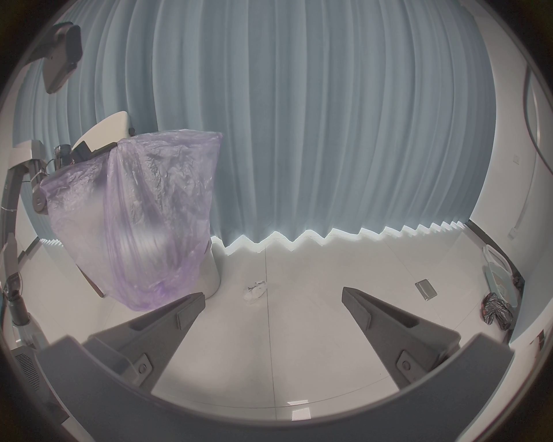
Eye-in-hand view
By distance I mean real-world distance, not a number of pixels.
Euclidean distance the spot at pixel (x=300, y=93) to the spot at pixel (x=213, y=272) - 76.6 cm
the spot at pixel (x=354, y=244) camera range - 84.0 cm
far object the spot at pixel (x=397, y=133) vs the spot at pixel (x=300, y=93) - The spot at pixel (x=397, y=133)
the spot at pixel (x=397, y=133) → the spot at pixel (x=354, y=244) length - 64.7 cm
further back: the spot at pixel (x=263, y=240) or the spot at pixel (x=221, y=179) - The spot at pixel (x=263, y=240)
depth reading for the spot at pixel (x=270, y=106) - 48.7 cm
